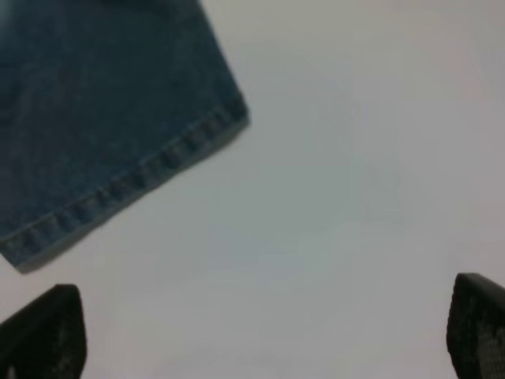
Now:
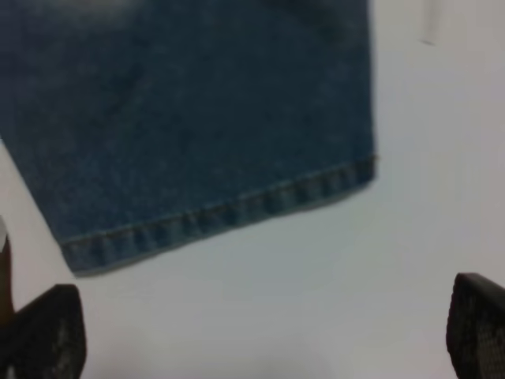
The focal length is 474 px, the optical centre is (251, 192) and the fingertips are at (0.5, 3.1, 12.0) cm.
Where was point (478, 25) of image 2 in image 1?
out of view
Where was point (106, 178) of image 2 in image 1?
[20, 177]
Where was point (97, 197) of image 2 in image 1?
[17, 197]
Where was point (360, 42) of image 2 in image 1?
[193, 12]
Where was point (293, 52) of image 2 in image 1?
[141, 34]
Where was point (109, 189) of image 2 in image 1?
[25, 186]
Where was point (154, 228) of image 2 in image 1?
[73, 209]
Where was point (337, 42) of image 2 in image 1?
[173, 17]
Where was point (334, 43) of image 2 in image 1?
[172, 18]
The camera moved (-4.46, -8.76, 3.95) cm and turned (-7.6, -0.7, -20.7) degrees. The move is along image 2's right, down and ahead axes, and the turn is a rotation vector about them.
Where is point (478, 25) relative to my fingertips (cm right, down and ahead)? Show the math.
Match in image 1: out of view, so can't triangulate
Depth by eye ≈ 29.9 cm
Right of the camera ≈ 14.2 cm
Down from the camera ≈ -10.4 cm
Offset = (right, down, depth) - fingertips = (14.2, -10.4, 29.9) - (0.5, 3.1, 12.0) = (13.7, -13.5, 17.9) cm
If I closed now, would that point be between the fingertips? no
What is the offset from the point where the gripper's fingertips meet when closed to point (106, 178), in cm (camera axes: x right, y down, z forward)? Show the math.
Match in image 1: (20, 177)
Lens distortion: small
Without the rotation = (20, 177) rotated by (7.6, 0.7, 20.7) degrees = (53, 33)
Disparity in y = 33 - 178 = -145 px
Pixels from centre = 33 - 192 = -159 px
Depth = (focal length · move down - pixels from centre · move ahead) / disparity = (474 · (-8.76) - (-159) · 3.95) / (-145) = (-4152.24 - (-628.05)) / (-145) = -3524.19 / (-145) = 24.3 cm
Right of the camera = (x - centre x) · depth / focal length = (106 - 251) · 24.3 / 474 = -7.4 cm
Down from the camera = (y - centre y) · depth / focal length = (178 - 192) · 24.3 / 474 = -0.7 cm
Offset = (right, down, depth) - fingertips = (-7.4, -0.7, 24.3) - (0.5, 3.1, 12.0) = (-7.9, -3.8, 12.3) cm
If I closed now, would that point be between the fingertips? no
